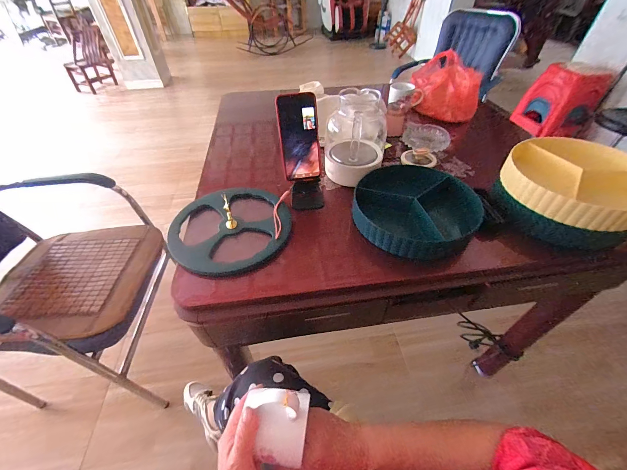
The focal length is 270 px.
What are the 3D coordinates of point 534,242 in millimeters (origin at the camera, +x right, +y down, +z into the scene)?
(444, 14, 550)

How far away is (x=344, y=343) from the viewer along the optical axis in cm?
120.4

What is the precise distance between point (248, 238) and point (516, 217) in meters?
0.540

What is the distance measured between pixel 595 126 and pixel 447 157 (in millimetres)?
1755

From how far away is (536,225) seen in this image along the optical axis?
1.729ft

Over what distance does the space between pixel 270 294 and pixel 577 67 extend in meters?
2.532

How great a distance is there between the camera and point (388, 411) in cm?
109.0

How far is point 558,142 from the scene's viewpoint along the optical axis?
0.623 metres

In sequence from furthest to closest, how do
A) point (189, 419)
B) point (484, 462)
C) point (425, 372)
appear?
point (425, 372) → point (189, 419) → point (484, 462)

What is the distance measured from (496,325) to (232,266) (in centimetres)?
140.6

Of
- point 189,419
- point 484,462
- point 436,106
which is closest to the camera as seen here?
point 484,462

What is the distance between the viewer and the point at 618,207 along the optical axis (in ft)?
1.801

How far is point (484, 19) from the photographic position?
4.760ft

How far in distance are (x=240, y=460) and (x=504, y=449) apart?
11.78 inches

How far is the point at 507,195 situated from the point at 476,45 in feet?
4.927

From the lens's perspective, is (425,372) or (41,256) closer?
(41,256)

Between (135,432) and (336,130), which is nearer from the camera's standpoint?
(336,130)

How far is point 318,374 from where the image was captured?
1.194 meters

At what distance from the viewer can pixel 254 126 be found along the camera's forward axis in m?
0.726

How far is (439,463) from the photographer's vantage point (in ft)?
1.063

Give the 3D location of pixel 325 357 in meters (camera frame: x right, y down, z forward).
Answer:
(0.051, 0.543, 1.205)

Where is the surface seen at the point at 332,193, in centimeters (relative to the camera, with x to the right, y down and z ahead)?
(4.5, -9.8, 64.2)
